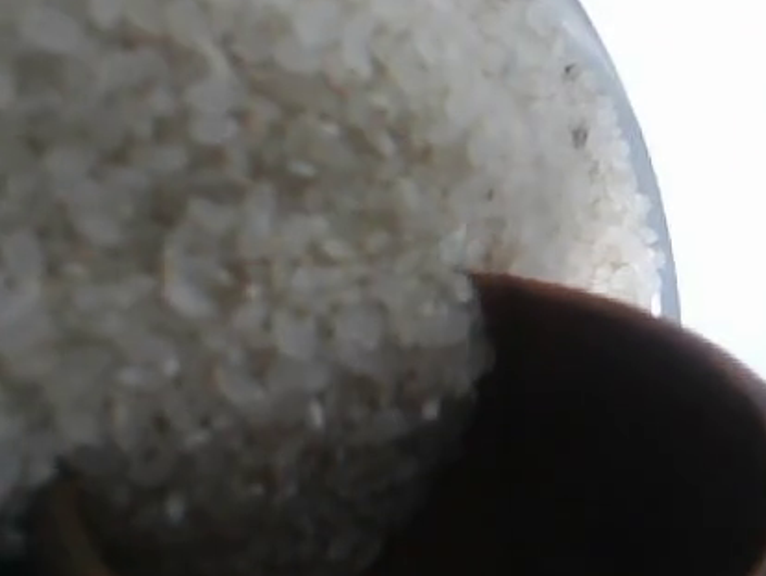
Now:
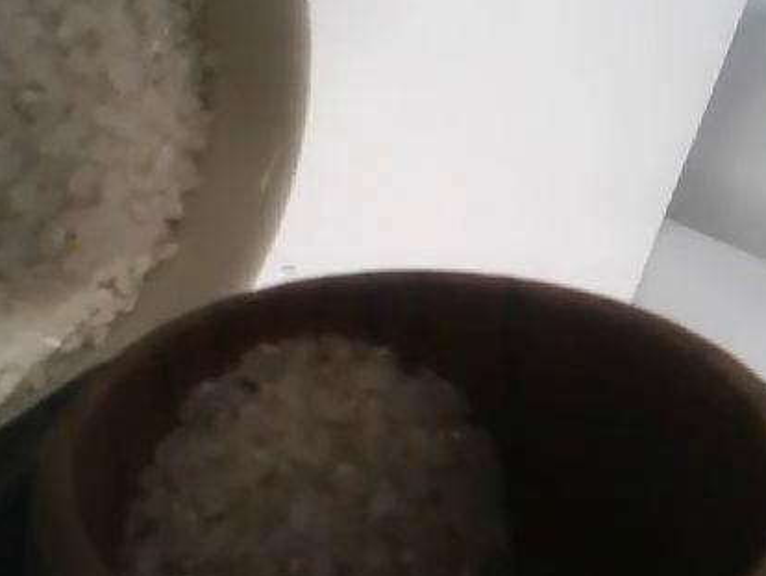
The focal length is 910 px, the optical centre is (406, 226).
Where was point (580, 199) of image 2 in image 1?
out of view
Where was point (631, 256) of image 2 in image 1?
out of view
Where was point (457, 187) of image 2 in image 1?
out of view
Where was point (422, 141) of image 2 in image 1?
out of view
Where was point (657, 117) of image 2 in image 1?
out of view
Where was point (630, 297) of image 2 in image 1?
out of view
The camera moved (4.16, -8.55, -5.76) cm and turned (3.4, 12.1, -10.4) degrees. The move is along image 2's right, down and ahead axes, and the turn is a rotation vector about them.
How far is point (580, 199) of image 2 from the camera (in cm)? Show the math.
In image 1: out of view, so can't triangulate
Depth by eye ≈ 37.5 cm
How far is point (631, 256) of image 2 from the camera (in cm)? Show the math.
In image 1: out of view, so can't triangulate
Depth by eye ≈ 43.7 cm
